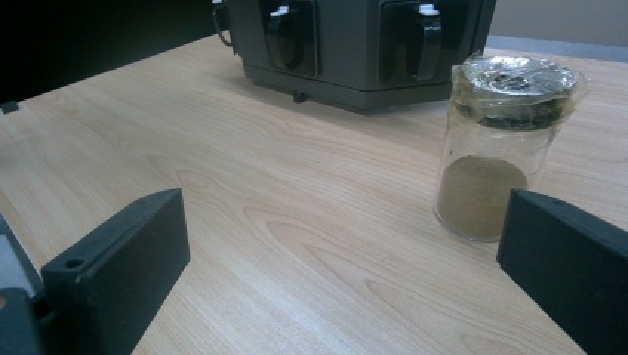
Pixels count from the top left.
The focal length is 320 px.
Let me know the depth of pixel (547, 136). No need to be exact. 8 inches
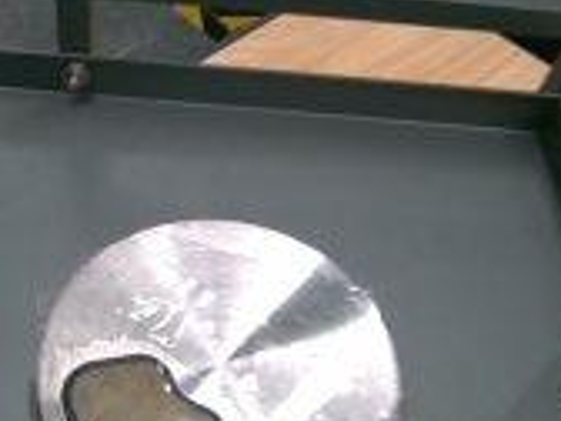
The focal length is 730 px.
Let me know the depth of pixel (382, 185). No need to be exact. 16 inches
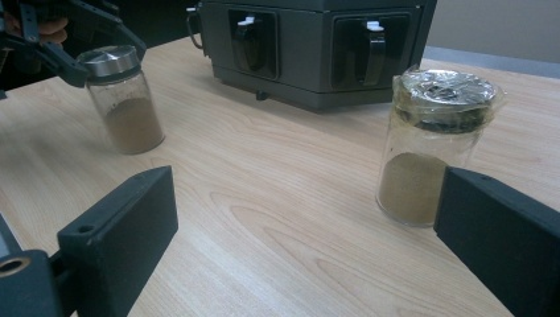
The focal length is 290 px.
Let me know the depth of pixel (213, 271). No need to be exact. 9 inches
